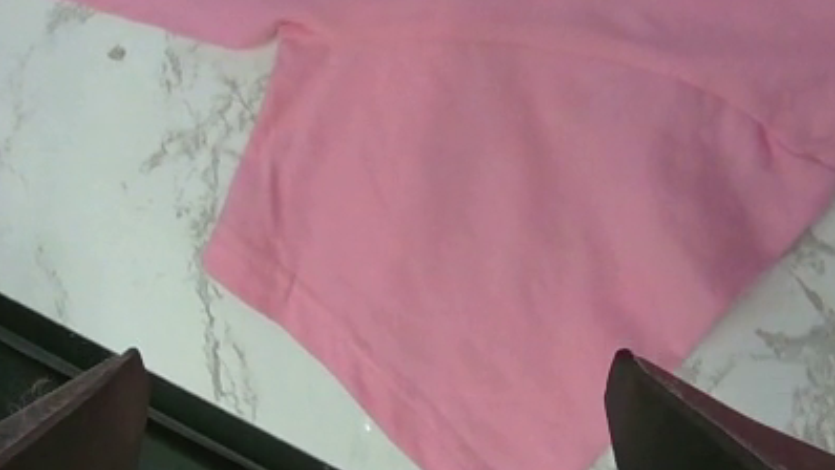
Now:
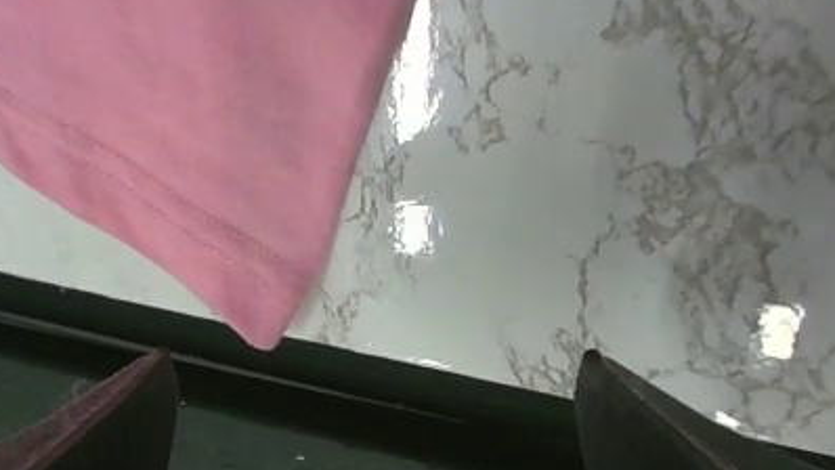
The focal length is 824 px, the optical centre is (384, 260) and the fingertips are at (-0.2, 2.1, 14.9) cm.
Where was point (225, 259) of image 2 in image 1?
out of view
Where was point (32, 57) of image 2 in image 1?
[396, 332]
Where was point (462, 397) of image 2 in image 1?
out of view
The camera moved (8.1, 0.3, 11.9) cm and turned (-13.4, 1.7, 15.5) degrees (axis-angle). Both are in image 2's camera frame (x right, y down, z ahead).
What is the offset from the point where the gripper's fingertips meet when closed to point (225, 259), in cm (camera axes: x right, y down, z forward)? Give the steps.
Match in image 1: out of view, so can't triangulate
Depth by eye ≈ 20.6 cm
Right of the camera = (x - centre x) * depth / focal length = (225 - 384) * 20.6 / 824 = -4.0 cm
Down from the camera = (y - centre y) * depth / focal length = (259 - 260) * 20.6 / 824 = 0.0 cm
From the fingertips = (right, down, depth) - fingertips = (-4.0, 0.0, 20.6) - (-0.2, 2.1, 14.9) = (-3.8, -2.1, 5.7) cm
Would the fingertips close on that exact spot? no
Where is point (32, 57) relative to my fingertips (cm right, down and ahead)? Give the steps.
Match in image 1: (396, 332)
Lens distortion: small
With the camera's turn undone = (396, 332) rotated by (13.4, -1.7, -15.5) degrees = (365, 138)
Shift in x = 365 - 32 = 333 px
Pixels from centre = 365 - 384 = -19 px
Depth = (focal length * move right - pixels from centre * move ahead) / shift = (824 * 8.1 - (-19) * 11.9) / 333 = (6674.4 - (-226.1)) / 333 = 6900.5 / 333 = 20.7 cm
Right of the camera = (x - centre x) * depth / focal length = (32 - 384) * 20.7 / 824 = -8.8 cm
Down from the camera = (y - centre y) * depth / focal length = (57 - 260) * 20.7 / 824 = -5.1 cm
From the fingertips = (right, down, depth) - fingertips = (-8.8, -5.1, 20.7) - (-0.2, 2.1, 14.9) = (-8.6, -7.2, 5.8) cm
Would the fingertips close on that exact spot? no
